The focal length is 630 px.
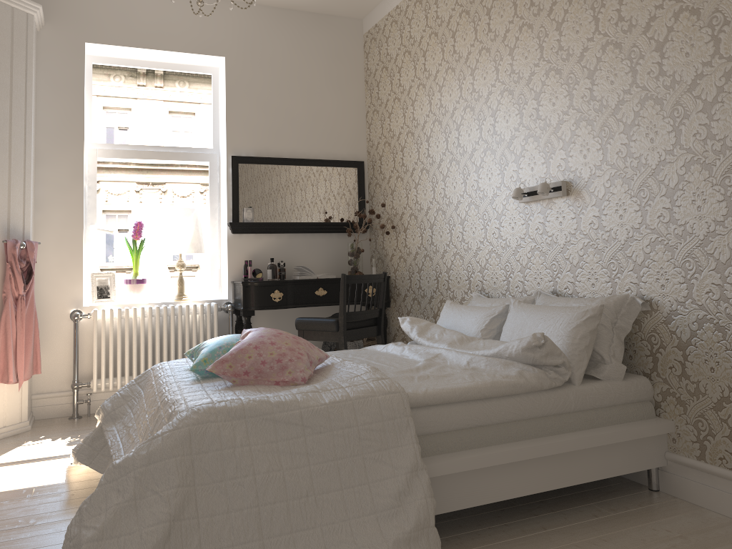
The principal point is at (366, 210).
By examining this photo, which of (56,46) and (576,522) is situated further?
(56,46)

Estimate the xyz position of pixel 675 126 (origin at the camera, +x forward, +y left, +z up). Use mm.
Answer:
(2396, -1175, 322)

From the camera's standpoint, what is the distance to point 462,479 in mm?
2050

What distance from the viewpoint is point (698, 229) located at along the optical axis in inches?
90.6

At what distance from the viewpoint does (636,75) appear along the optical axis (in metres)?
2.57

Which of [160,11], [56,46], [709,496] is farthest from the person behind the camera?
[160,11]

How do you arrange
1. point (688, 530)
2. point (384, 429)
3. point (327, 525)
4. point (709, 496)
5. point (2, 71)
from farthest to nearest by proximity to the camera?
point (2, 71) → point (709, 496) → point (688, 530) → point (384, 429) → point (327, 525)

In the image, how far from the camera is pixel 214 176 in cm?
480

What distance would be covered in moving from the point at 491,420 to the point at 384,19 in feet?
11.2

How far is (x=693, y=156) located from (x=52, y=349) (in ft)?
12.5

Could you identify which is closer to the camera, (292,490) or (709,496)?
(292,490)

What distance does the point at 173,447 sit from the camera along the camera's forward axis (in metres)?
1.71

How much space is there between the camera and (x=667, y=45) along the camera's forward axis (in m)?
2.43

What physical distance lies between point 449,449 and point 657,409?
942 mm

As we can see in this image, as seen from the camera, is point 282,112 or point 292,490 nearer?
point 292,490

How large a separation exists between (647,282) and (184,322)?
3.01 m

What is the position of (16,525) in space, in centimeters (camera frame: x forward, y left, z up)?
(229, 127, -114)

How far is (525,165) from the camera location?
3218 mm

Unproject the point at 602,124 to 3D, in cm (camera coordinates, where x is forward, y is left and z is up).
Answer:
(273, -103, 37)

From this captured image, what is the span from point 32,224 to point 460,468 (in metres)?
3.16

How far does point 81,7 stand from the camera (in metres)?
4.31

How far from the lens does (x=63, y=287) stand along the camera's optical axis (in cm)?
411

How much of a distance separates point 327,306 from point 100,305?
63.2 inches
